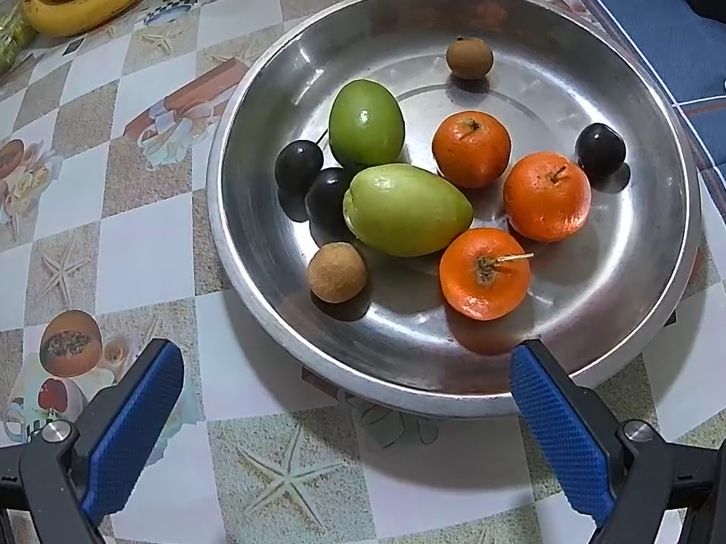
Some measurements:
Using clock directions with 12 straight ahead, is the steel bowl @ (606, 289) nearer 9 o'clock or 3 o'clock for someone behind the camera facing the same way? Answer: 3 o'clock
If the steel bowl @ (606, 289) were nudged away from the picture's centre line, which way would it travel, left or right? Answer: right
